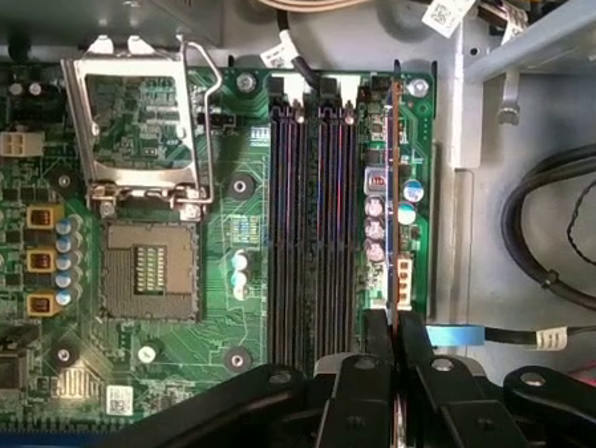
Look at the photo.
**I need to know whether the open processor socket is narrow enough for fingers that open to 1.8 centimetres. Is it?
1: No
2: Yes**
1

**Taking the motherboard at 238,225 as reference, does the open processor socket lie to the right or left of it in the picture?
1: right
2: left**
2

